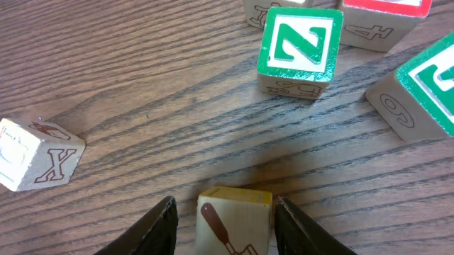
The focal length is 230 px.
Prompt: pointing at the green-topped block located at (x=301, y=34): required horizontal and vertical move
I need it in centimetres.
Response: 3.1 centimeters to the right; 6.7 centimeters up.

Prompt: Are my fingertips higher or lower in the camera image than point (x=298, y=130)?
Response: Lower.

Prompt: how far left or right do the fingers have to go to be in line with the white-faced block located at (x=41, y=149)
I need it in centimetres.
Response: 9.5 centimeters to the left.

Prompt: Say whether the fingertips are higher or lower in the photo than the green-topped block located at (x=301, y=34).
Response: Lower.

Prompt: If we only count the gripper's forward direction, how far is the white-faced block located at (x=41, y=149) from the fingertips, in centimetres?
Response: 3.0 centimeters.

